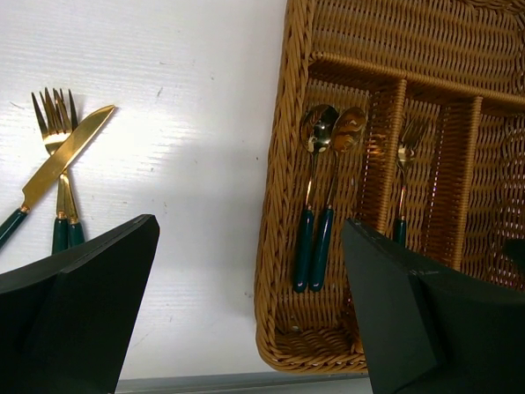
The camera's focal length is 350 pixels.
**Suppose the gold fork near (59, 147) gets nudged to the left in the picture; would it end up more centred?**
no

**If a vertical line through the gripper splits the frame and I delete the piece lacking the gold fork near (59, 147), is it the right or left piece that gets deleted?**
right

